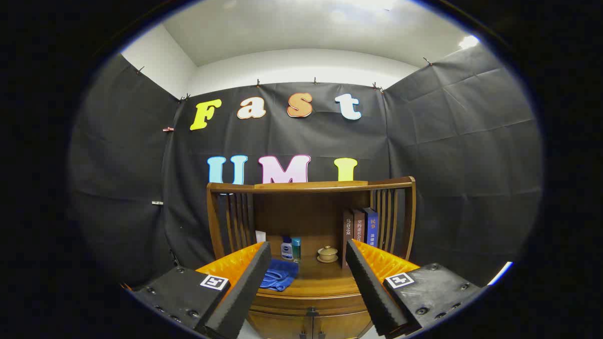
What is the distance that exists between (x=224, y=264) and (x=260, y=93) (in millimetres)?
1491

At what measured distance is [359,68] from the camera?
57.43 inches

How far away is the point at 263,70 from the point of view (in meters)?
1.405

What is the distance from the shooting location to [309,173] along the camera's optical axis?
107.4 cm

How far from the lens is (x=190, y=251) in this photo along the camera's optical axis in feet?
3.077

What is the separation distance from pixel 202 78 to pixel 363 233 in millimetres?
2198

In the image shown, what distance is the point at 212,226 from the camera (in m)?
0.365

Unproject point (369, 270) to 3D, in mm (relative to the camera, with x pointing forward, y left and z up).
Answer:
(81, -44, -76)

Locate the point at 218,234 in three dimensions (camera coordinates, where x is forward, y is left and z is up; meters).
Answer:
(0.379, 0.232, -0.204)

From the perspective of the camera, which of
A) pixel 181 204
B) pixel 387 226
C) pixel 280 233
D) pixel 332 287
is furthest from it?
pixel 181 204

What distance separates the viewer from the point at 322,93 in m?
1.301

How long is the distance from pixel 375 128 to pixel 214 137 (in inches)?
49.83

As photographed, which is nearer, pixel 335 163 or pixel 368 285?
pixel 368 285

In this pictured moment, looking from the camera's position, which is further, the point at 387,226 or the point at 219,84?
the point at 219,84

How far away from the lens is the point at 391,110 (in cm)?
120.3

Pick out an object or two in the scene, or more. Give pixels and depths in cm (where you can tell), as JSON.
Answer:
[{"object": "folded blue cloth", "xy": [279, 274], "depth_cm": 40.3}, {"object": "wooden cabinet", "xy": [309, 293], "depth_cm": 34.9}, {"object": "curved top rail", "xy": [309, 186]}, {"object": "small lidded cup", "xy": [328, 253], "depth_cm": 56.5}]

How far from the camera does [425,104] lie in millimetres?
851

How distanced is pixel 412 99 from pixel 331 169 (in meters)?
0.964
